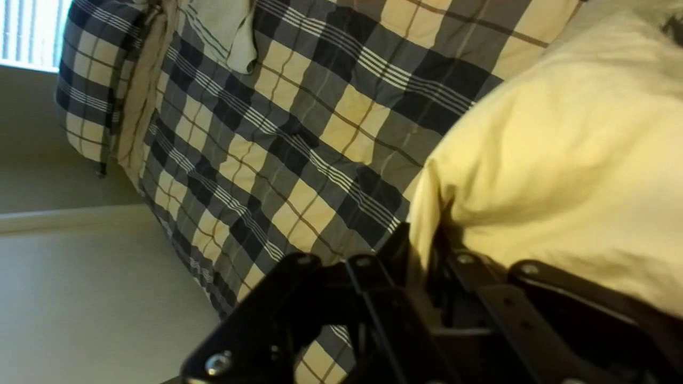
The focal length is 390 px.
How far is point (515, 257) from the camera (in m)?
0.139
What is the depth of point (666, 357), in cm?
8.8
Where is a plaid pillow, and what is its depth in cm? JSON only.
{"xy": [108, 23], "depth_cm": 131.2}
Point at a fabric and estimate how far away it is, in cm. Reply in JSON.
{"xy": [288, 147], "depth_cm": 109.2}
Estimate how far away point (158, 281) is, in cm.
155.8
